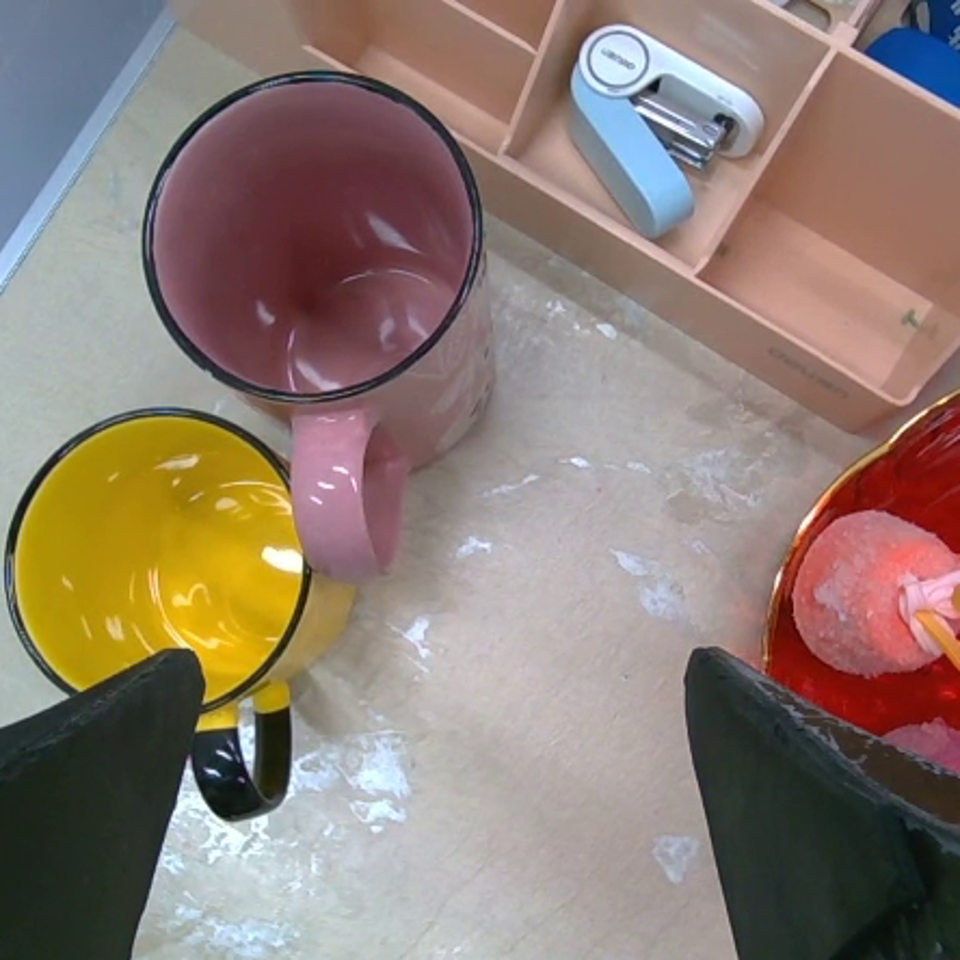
(1) Seen from the camera, does reaching the stapler at pixel (656,113) from its left put the hand between the yellow mug at pixel (152,545) and the stapler at pixel (656,113)?
Options: yes | no
Solution: yes
(2) If a hook dragged the pink mug at pixel (314,236) horizontally until it lined up with the picture's centre, would it move right or left?
Options: right | left
Solution: right
(3) Of two statements, 'the yellow mug at pixel (152,545) is left of the centre' and 'the yellow mug at pixel (152,545) is right of the centre', which is true, the first or the second?
Options: the second | the first
Solution: the first
(4) Would a rule saying the gripper must be to the left of the pink mug at pixel (314,236), in the camera's view, be satisfied?
Options: no | yes
Solution: no
